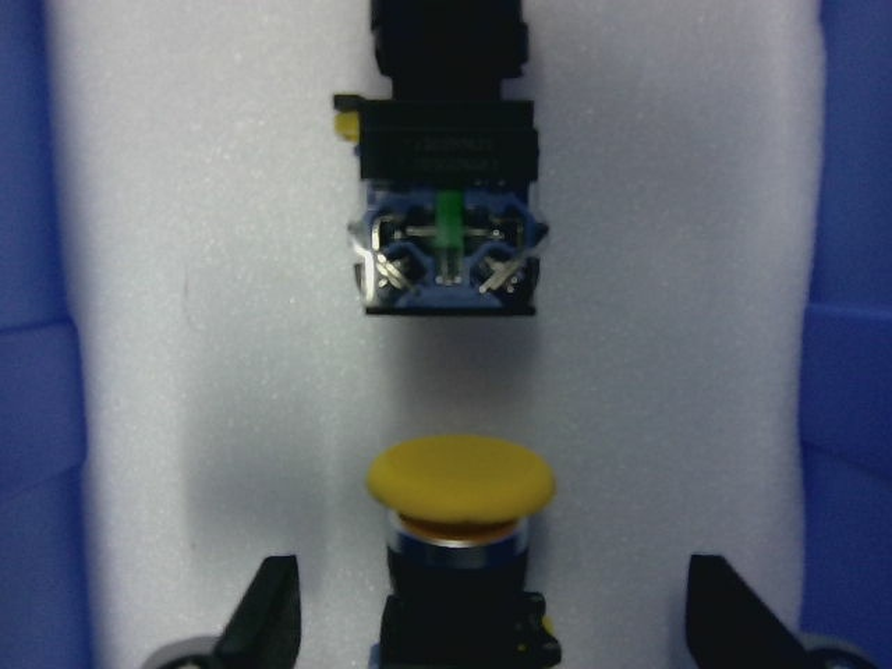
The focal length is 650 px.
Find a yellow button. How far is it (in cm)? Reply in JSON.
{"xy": [456, 480], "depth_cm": 13.0}
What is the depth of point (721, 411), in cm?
15.5
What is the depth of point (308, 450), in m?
0.153
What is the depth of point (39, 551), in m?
0.136
